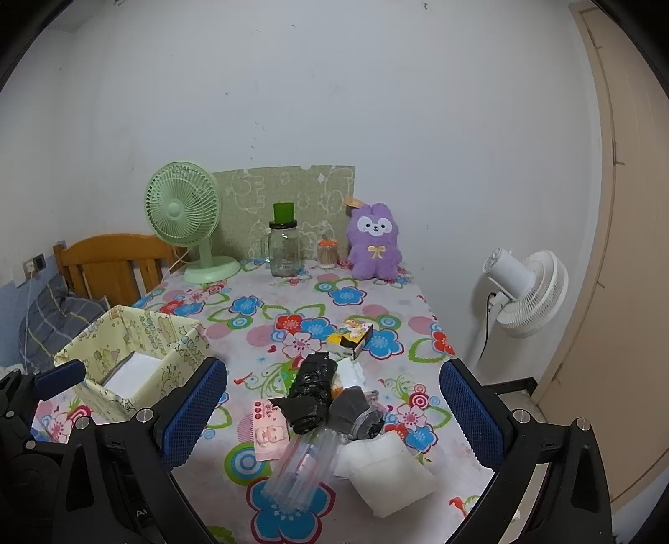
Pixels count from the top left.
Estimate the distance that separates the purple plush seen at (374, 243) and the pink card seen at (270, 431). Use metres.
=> 0.503 metres.
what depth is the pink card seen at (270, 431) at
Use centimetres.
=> 25.1 centimetres.
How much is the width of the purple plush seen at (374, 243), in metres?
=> 0.129 metres.
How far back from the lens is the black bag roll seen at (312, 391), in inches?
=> 10.3 inches.
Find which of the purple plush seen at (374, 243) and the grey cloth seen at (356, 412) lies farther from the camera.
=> The purple plush.
